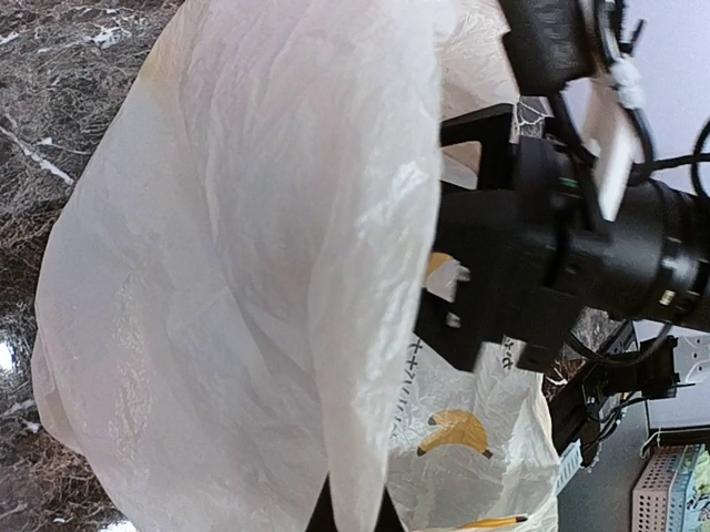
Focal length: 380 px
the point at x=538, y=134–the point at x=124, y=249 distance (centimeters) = 61.5
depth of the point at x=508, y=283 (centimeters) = 10.4
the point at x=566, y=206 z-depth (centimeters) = 9.9
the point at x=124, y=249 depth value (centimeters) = 20.5
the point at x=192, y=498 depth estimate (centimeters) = 17.9
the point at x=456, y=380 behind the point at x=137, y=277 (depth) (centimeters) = 3.8
